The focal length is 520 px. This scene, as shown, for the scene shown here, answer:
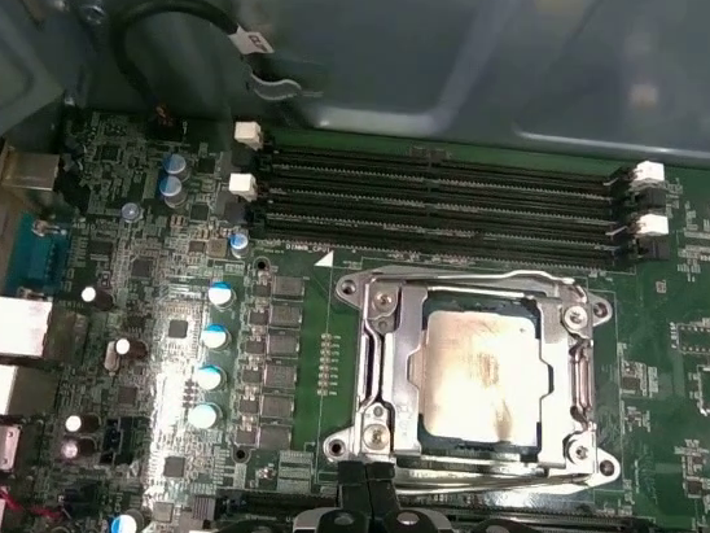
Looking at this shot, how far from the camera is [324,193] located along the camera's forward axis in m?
0.20

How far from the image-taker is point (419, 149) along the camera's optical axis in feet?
0.67

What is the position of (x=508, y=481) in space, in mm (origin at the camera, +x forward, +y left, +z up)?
(173, -52, -73)

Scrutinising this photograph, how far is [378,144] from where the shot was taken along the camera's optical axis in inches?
7.98

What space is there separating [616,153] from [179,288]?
0.18m

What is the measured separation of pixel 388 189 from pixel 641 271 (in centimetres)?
10.2

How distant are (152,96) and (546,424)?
0.576 feet

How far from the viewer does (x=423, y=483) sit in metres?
0.17

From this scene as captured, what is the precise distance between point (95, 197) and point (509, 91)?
0.15 metres

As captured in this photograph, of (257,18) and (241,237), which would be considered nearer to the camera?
(257,18)

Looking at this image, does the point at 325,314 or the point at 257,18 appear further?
the point at 325,314

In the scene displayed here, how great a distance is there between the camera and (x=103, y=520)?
0.16 metres

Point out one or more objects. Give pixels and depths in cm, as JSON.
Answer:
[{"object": "cpu cover", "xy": [393, 361], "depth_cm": 17.6}, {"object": "thin lever rod", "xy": [477, 278], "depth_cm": 18.8}]

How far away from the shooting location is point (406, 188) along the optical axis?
0.20m

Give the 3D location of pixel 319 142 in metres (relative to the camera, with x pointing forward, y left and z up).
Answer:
(0.202, 0.014, 0.048)

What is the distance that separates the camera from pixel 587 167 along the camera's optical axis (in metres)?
0.21

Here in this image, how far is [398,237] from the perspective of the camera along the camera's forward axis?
0.632 feet
